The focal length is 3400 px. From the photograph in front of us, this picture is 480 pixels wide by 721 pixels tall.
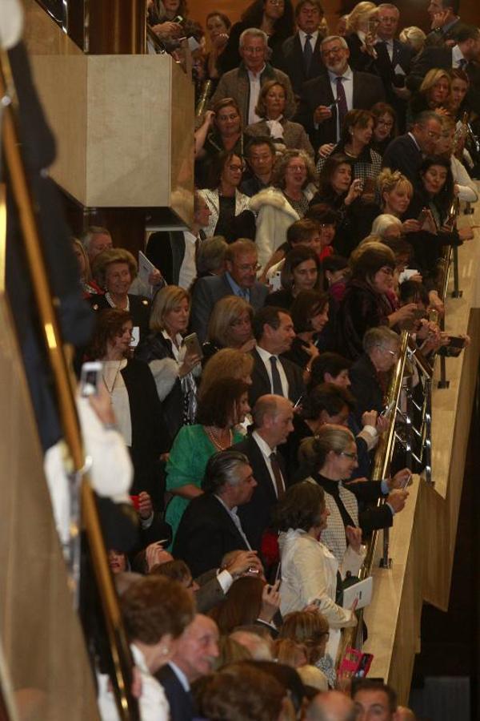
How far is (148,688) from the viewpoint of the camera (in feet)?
25.4

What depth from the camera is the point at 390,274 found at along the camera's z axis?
19234 mm

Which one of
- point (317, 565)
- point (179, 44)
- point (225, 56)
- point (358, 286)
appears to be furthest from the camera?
point (225, 56)

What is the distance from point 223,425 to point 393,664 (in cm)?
271

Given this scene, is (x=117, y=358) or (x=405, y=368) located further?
(x=405, y=368)

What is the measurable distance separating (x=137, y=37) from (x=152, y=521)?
681 centimetres

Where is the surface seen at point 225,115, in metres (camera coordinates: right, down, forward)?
(-0.10, -1.66, 23.05)

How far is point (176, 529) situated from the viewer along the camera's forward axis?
1469cm

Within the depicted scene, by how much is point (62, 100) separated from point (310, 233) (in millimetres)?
2315

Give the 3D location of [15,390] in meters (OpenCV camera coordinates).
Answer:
(-0.45, 0.06, 6.87)

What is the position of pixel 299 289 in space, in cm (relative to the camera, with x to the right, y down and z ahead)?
(34, -40, 1933)

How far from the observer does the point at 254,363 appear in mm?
16516

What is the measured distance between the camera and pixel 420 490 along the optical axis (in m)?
19.5

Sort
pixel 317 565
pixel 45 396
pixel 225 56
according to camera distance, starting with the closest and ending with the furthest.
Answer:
pixel 45 396, pixel 317 565, pixel 225 56

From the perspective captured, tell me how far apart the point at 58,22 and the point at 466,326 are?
687 cm

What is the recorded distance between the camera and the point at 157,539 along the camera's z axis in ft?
47.4

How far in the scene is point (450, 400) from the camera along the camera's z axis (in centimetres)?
2269

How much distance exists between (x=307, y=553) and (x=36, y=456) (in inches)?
264

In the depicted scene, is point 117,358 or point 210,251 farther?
point 210,251

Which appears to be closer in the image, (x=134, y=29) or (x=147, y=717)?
(x=147, y=717)

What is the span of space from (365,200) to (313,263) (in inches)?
151

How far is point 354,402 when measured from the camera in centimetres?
1672

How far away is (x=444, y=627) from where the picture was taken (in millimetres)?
30484
